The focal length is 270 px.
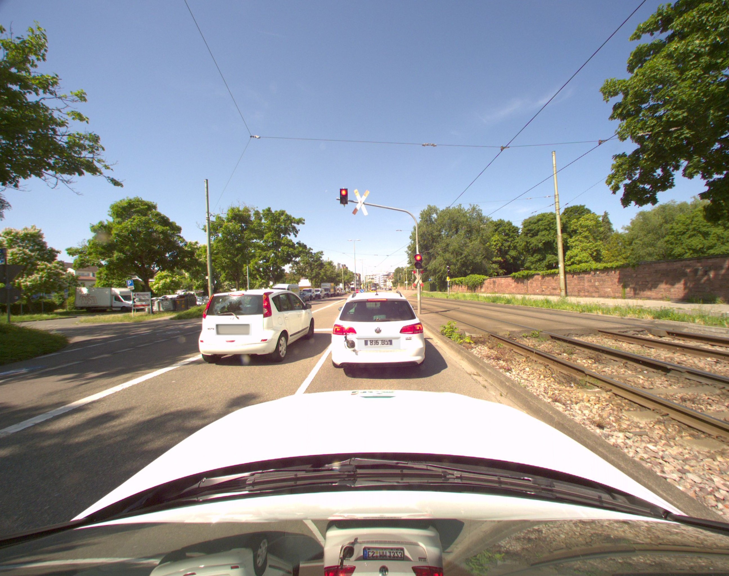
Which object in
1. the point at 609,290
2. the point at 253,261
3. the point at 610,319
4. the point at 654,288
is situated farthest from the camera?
the point at 253,261

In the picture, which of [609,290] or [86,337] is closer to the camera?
[86,337]

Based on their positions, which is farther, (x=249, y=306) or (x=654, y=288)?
(x=654, y=288)

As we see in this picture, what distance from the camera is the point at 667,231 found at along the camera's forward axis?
187 ft

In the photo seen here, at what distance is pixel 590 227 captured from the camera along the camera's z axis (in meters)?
67.1

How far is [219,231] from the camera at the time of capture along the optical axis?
23.3 m

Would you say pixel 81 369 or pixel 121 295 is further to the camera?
pixel 121 295

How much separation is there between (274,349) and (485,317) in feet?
29.2

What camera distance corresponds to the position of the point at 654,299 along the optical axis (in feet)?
46.5

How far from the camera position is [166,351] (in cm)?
722

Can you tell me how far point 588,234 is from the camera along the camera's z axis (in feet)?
222

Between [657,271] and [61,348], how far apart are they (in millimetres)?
25823

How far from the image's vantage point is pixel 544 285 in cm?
2332

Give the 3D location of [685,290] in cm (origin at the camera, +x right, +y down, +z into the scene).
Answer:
(1475, 18, 1274)

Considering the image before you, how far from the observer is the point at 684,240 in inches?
1961

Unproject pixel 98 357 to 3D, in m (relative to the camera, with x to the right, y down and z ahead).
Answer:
(-7.21, 1.85, 7.26)

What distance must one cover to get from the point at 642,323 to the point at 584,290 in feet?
40.7

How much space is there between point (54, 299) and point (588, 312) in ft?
196

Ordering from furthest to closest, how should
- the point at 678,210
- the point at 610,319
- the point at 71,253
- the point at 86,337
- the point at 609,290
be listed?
1. the point at 678,210
2. the point at 71,253
3. the point at 609,290
4. the point at 86,337
5. the point at 610,319

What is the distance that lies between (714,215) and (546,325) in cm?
1035

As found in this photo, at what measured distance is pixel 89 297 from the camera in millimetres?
34026

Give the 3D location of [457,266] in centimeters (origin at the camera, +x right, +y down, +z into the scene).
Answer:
(1612, -366, 5018)

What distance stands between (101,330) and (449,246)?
46.6 m
